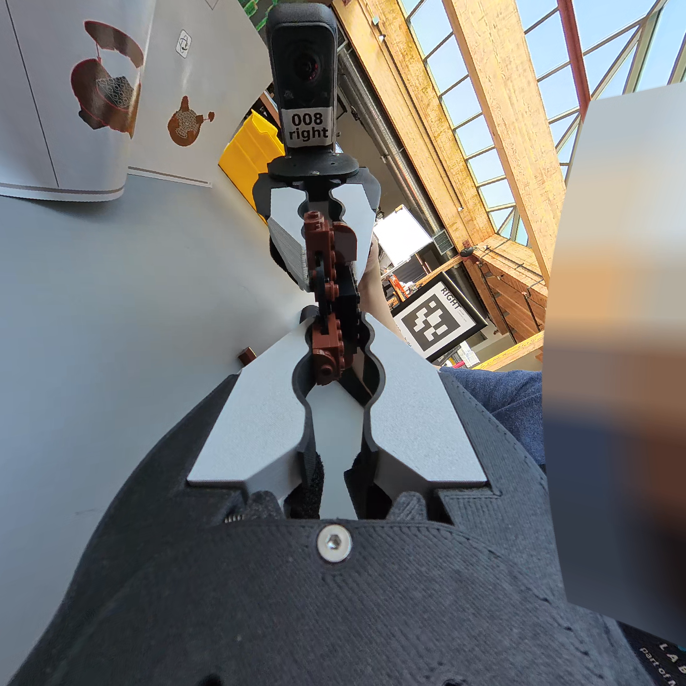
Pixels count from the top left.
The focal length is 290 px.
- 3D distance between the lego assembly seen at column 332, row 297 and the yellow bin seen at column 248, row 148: 51 centimetres.
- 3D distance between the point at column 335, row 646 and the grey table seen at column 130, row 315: 21 centimetres.
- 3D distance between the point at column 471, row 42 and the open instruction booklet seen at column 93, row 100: 482 centimetres.
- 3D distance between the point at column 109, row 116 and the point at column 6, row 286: 13 centimetres.
